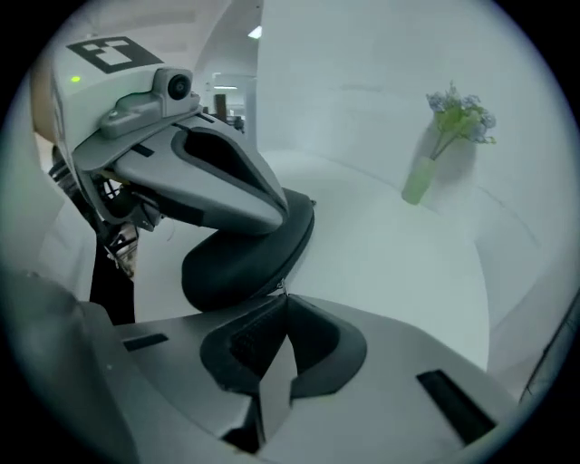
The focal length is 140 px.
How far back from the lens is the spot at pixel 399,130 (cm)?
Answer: around 28cm
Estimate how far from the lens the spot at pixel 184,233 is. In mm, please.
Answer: around 175mm
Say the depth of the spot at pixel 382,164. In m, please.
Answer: around 0.36m
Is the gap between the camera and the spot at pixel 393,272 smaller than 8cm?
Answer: no
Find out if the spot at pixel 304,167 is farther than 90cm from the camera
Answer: no
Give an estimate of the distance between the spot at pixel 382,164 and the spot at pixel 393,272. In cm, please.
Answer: around 38cm
